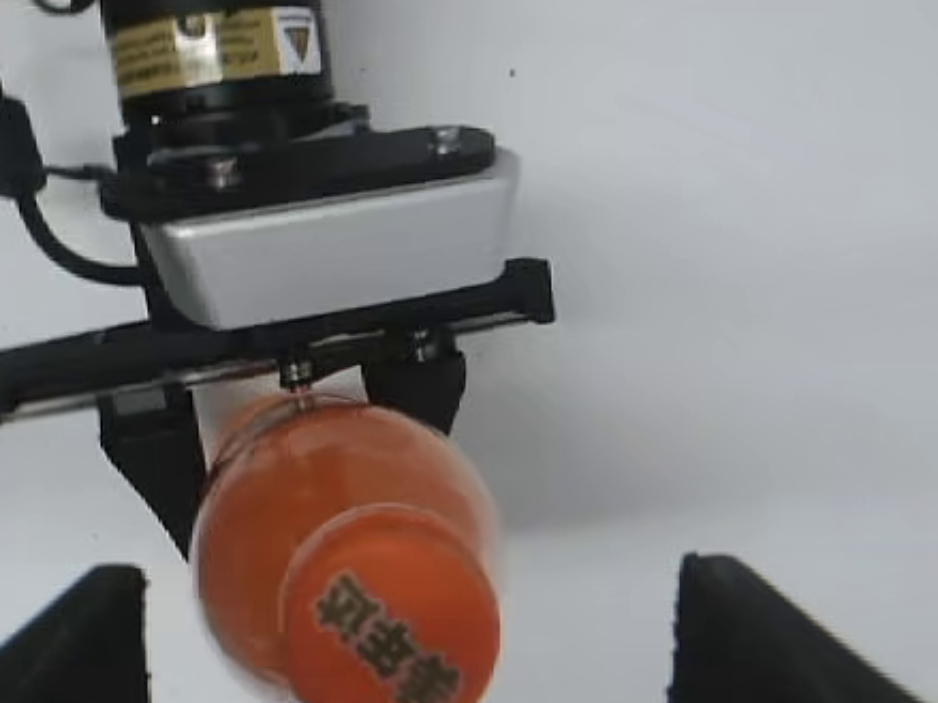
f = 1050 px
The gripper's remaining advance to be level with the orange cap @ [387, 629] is 0.021 m.
